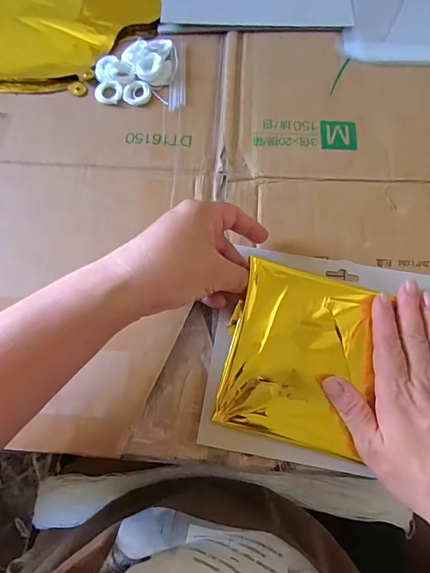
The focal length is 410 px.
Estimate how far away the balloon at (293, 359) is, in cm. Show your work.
Edges: (327, 277), (282, 440)
True size ≈ 13.0 cm
Size in pixels = √((327 − 282)² + (440 − 277)²) = 169 px
Distance from the camera = focal length × true size / size in pixels = 410 × 13.0 / 169 = 31.5 cm
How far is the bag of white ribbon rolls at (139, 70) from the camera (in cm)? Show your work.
Edges: (94, 74), (185, 74)
True size ≈ 9.1 cm
Size in pixels = 185 − 94 = 91 px
Distance from the camera = focal length × true size / size in pixels = 410 × 9.1 / 91 = 41.0 cm
